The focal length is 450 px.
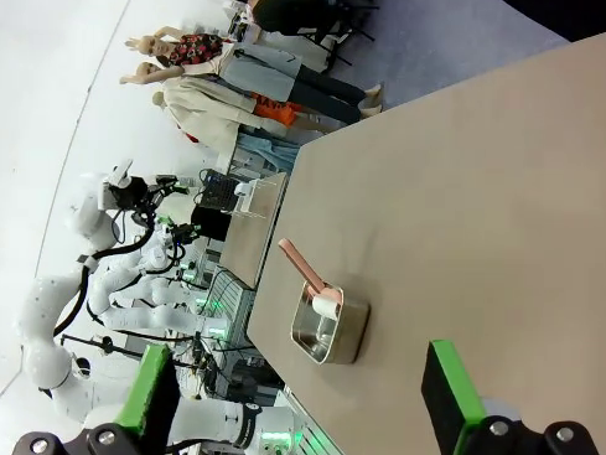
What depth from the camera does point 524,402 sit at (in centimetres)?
37.3

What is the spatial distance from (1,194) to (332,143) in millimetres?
4756

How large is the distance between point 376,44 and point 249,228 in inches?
80.21

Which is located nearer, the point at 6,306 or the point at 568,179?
the point at 568,179

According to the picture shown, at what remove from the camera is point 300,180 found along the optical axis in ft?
4.067

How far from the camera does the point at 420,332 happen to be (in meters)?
0.564

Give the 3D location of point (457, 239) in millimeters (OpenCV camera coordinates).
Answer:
(196, 15, 549)

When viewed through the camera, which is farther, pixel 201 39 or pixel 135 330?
pixel 201 39

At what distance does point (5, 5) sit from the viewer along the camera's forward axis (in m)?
4.050

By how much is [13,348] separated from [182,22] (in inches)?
170.70

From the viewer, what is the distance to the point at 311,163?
1206 millimetres

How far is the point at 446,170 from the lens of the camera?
0.614 m

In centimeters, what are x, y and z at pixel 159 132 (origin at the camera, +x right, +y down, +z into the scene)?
(-162.8, -108.3, 485.8)

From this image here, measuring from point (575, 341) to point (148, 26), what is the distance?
537.8 cm

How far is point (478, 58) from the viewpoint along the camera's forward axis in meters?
2.052

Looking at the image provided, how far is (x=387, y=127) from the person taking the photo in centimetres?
83.4

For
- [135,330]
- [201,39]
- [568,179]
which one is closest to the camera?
[568,179]

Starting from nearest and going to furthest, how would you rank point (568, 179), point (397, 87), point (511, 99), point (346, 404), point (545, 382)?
point (545, 382) → point (568, 179) → point (511, 99) → point (346, 404) → point (397, 87)

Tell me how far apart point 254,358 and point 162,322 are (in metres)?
0.482

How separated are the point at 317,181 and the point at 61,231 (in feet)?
14.459

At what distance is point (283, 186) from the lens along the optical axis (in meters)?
2.057

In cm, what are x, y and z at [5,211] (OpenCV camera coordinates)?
(-337.3, -19.4, 433.9)

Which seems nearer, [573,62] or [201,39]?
[573,62]
